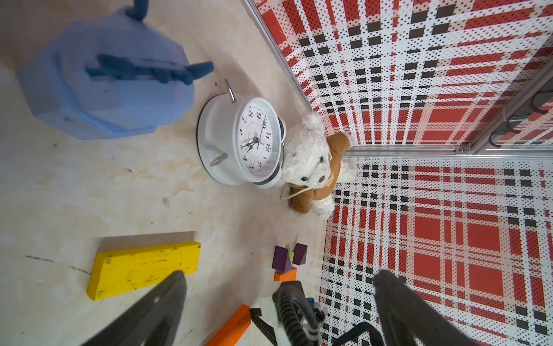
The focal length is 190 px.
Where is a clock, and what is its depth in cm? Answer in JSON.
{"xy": [240, 130], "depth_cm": 22.8}
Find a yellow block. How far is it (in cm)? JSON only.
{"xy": [125, 270], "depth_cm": 15.6}
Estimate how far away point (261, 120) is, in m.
0.26
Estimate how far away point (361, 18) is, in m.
0.34
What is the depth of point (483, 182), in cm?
62.4
